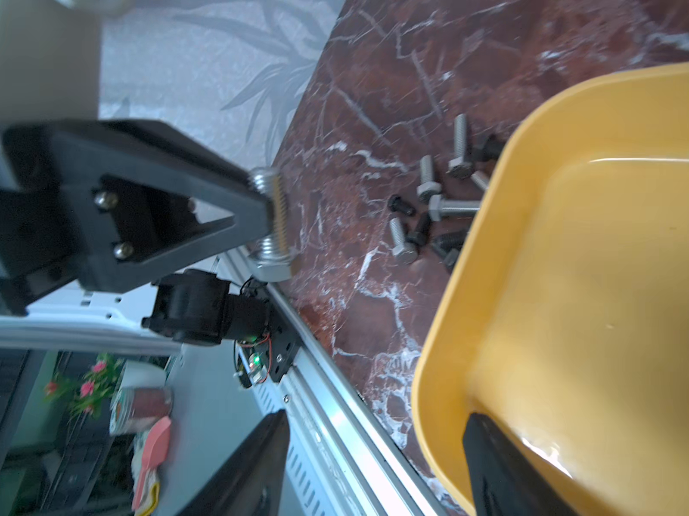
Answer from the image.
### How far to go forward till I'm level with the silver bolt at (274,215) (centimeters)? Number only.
6.4

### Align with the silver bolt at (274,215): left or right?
left

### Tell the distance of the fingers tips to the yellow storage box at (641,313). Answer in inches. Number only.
7.3

